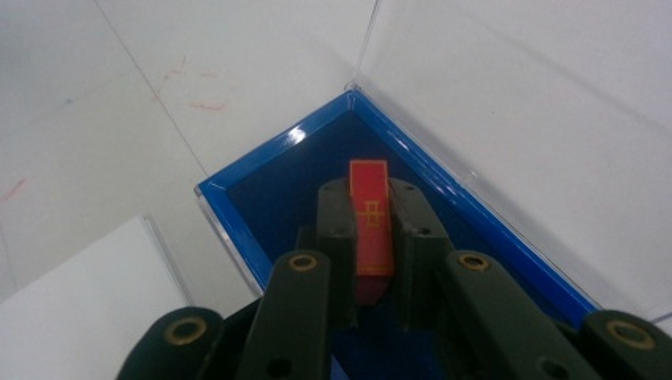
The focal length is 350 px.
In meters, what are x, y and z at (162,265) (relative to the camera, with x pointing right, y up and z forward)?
(-0.072, -0.031, 0.142)

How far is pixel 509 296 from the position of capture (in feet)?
0.197

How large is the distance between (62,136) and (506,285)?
220 millimetres

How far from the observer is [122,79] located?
0.655ft

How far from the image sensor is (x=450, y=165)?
15.5 centimetres

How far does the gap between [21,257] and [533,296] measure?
21.0 cm

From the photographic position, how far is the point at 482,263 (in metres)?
0.071

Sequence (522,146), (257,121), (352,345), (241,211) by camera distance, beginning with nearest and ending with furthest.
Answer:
(352,345) < (241,211) < (522,146) < (257,121)

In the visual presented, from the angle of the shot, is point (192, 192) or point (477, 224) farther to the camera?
point (192, 192)

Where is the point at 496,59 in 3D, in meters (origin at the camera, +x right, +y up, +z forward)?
(0.086, 0.069, 0.182)

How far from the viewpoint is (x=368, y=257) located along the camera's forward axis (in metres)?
0.087

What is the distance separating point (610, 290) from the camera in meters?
0.126

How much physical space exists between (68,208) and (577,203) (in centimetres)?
22.9

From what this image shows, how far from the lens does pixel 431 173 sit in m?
0.136

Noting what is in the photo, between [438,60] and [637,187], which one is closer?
[637,187]

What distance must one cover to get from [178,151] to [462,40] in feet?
0.536

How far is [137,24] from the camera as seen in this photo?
223mm

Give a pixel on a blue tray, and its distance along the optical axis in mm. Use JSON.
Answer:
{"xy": [238, 186], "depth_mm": 142}
